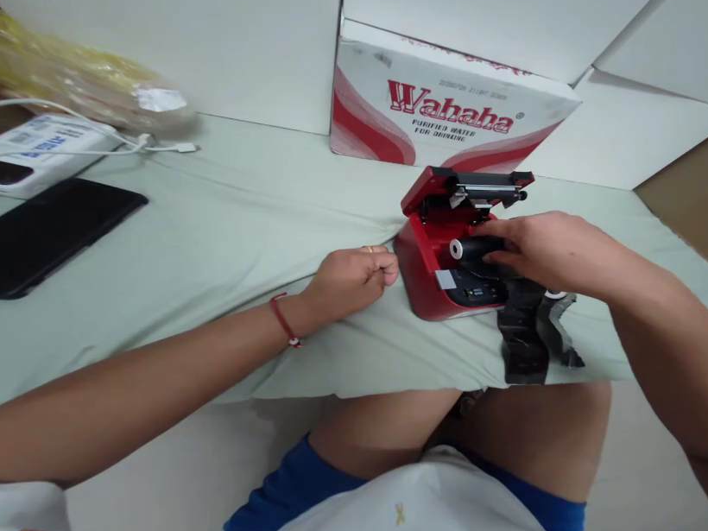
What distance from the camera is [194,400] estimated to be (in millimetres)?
243

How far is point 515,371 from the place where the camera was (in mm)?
291

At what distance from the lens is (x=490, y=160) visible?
43.7 centimetres

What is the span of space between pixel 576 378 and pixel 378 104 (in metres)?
0.530

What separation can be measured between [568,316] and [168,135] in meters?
0.641

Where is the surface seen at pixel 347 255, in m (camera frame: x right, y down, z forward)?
(-0.004, -0.013, 0.266)

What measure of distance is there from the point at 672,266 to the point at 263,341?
2.662 feet

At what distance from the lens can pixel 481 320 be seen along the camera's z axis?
0.326 metres

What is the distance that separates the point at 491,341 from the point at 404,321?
0.369ft

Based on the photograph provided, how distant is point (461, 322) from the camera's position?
0.319 metres

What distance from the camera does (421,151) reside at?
0.431 meters

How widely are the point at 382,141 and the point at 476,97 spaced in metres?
0.153

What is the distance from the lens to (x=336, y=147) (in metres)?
0.439

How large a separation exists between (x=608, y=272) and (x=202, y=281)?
364mm

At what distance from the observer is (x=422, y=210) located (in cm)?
29.3

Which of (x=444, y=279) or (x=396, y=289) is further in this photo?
(x=396, y=289)

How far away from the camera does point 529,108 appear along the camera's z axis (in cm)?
33.1

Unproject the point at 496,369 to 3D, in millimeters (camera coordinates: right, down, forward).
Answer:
(164, 159, 296)

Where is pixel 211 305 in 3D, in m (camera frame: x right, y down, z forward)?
(-0.139, 0.052, 0.312)
